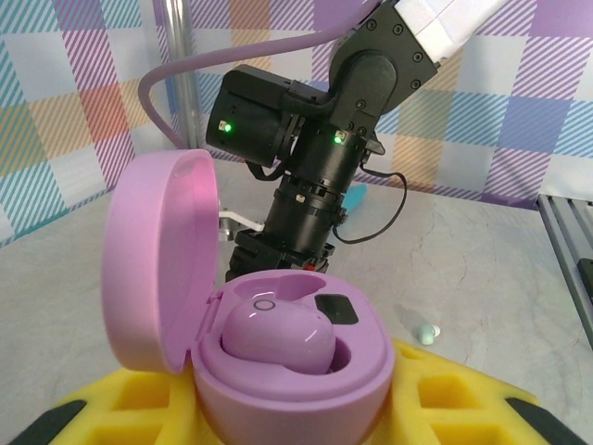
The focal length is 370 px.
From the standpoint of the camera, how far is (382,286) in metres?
0.428

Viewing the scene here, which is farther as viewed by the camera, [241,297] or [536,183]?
[536,183]

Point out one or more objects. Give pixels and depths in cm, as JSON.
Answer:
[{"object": "purple charging case", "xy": [278, 399], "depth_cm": 5.4}]

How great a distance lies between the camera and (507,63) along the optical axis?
58.1 cm

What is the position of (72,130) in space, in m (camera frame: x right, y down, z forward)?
(-0.363, -0.155, 0.599)

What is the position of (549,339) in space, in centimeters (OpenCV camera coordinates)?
(25.9, 11.6, 36.0)

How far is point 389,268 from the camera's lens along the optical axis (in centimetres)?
45.9

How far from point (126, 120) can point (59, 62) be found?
0.511ft

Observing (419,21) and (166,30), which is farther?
(166,30)

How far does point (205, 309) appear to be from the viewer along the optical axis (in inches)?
3.29

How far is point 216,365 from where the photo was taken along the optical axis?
61mm

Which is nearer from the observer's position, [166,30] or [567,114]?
[567,114]

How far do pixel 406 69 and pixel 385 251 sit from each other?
0.948 feet

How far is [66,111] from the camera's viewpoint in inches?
22.97

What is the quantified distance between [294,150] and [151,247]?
10.36 inches

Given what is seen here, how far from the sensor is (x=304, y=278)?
3.97 inches

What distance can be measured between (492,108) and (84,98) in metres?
0.693

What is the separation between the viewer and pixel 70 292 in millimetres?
418
